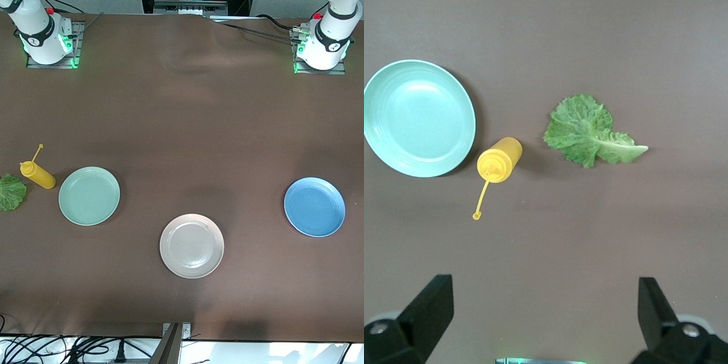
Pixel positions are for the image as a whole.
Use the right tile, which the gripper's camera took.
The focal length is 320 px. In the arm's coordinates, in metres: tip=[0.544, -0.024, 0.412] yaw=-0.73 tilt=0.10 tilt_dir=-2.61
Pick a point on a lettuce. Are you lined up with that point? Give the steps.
Lettuce: pixel (587, 132)
Where the gripper would land: (567, 154)
Gap right in the image ≈ 0.033 m
Gap up in the image ≈ 0.039 m
Image right, in the arm's axes = (cos(yaw), sin(yaw)) = (cos(-0.73), sin(-0.73)) = (0.745, -0.667)
Image up, in the arm's axes = (-sin(yaw), cos(yaw)) = (0.667, 0.745)
Move = gap right × image right + gap up × image up = 0.033 × (0.745, -0.667) + 0.039 × (0.667, 0.745) = (0.051, 0.007) m
New position = tip + move = (0.544, -0.024) + (0.051, 0.007) = (0.595, -0.017) m
Length of the move = √(0.051² + 0.007²) = 0.051 m
Lined up (within 0.02 m)? 0.051 ≥ 0.02, so no
